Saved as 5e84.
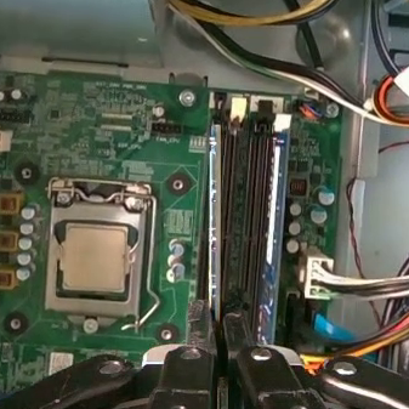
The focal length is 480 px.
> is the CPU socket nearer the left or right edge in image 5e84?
left
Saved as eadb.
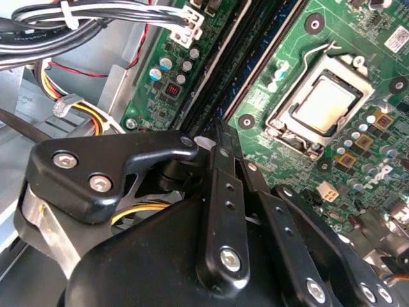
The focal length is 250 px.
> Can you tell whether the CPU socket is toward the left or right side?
right
